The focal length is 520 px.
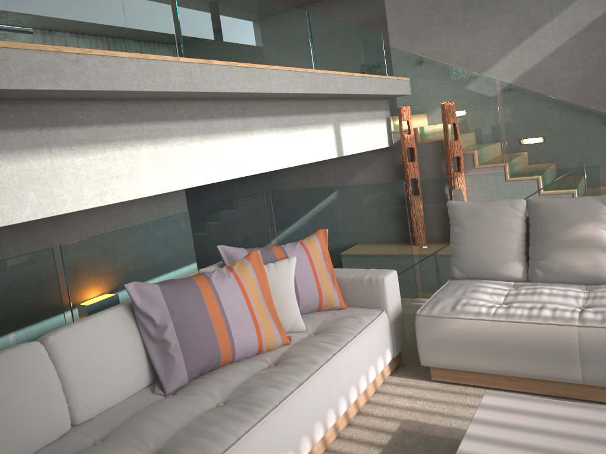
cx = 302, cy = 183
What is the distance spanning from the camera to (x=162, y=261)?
381 cm

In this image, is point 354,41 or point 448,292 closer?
point 448,292

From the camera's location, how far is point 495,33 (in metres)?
6.92

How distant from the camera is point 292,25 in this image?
14.5 feet

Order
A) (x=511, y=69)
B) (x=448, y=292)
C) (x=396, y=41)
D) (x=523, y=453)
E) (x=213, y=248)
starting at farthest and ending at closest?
(x=396, y=41) > (x=511, y=69) > (x=213, y=248) > (x=448, y=292) > (x=523, y=453)

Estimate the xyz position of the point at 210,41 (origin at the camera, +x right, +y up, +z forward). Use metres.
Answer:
(-0.62, 0.96, 3.54)

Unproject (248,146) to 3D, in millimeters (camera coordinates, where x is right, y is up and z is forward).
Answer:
(-413, 274, 3942)

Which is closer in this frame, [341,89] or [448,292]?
[448,292]

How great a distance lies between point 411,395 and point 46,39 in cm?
257

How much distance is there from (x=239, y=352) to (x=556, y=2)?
6.13 m

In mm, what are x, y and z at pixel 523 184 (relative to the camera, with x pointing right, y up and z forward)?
(1578, -7, 3743)

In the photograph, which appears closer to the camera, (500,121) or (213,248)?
(213,248)

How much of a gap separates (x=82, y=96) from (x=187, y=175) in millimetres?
914

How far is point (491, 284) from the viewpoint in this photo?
10.4 ft

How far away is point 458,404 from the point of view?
103 inches

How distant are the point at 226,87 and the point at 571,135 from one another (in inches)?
154

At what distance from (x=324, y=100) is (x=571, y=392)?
326cm

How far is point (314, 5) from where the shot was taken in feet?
36.7

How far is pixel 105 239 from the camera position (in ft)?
11.2

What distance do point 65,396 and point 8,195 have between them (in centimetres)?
95

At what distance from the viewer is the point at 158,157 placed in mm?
3188

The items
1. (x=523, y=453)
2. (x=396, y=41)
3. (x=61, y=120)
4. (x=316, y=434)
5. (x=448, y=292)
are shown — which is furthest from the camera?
(x=396, y=41)

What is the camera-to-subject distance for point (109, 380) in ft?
7.27
